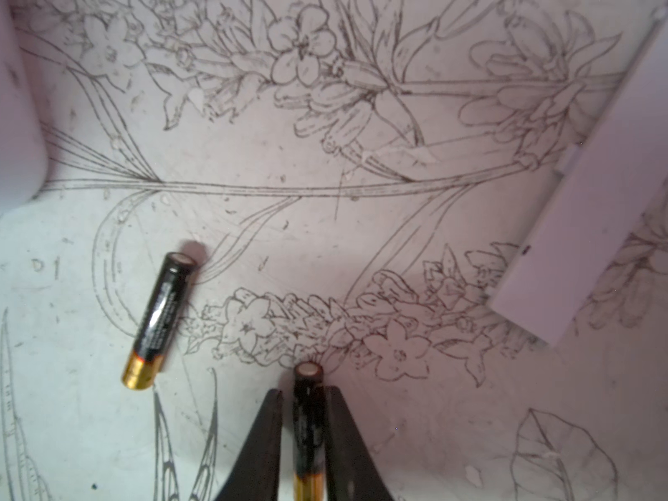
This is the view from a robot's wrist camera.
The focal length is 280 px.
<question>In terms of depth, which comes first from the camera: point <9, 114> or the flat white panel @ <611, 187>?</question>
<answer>Point <9, 114>.</answer>
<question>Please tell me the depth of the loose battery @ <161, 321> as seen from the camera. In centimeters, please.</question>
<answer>8.4 cm.</answer>
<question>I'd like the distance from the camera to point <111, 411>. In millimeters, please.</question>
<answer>95 mm.</answer>
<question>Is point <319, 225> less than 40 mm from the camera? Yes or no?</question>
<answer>No.</answer>
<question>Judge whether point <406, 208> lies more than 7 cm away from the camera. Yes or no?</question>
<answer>Yes.</answer>
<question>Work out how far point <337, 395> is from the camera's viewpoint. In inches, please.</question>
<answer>3.6 in.</answer>
